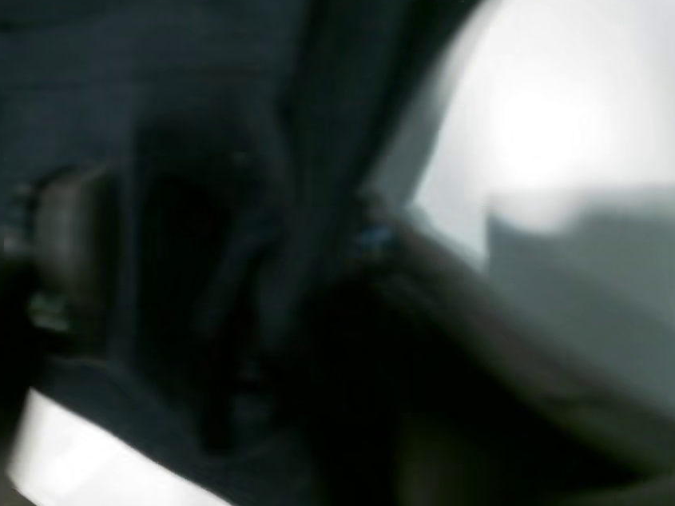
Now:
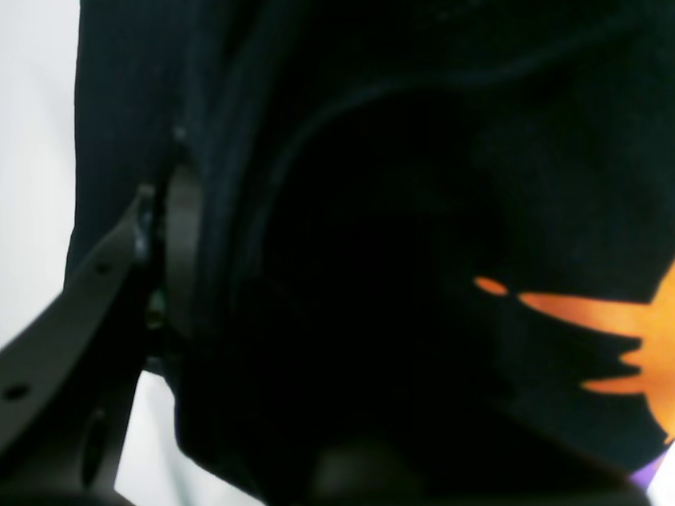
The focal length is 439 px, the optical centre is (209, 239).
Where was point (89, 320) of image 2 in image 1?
on the gripper
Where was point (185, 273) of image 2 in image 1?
moved
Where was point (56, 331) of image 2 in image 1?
on the gripper
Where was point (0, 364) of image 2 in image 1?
on the gripper
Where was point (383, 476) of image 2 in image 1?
on the gripper
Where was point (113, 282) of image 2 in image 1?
on the gripper
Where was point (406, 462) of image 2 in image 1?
on the gripper
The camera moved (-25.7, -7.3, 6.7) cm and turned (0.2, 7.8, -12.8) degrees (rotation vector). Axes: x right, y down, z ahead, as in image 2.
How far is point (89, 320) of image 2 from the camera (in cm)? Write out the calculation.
In image 1: it moves with the camera, so can't triangulate
Estimated depth ≈ 7.2 cm
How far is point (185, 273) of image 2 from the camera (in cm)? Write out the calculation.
In image 1: it moved, so can't triangulate
Estimated depth ≈ 9.3 cm
